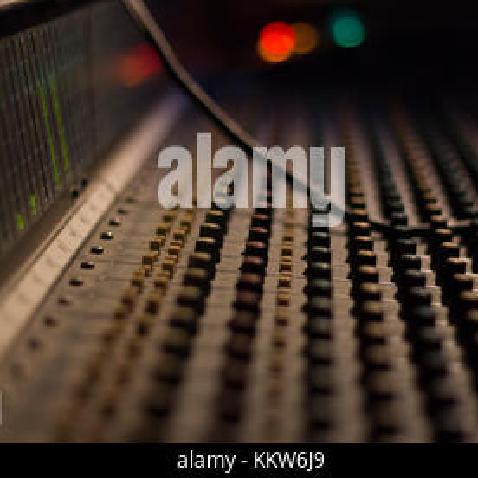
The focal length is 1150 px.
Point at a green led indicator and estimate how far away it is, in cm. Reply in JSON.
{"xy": [49, 137], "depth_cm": 96.4}
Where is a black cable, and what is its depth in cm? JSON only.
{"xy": [250, 142], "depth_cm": 109.7}
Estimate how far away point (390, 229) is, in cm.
99.0
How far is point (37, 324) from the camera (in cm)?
81.2
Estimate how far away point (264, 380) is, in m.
0.756
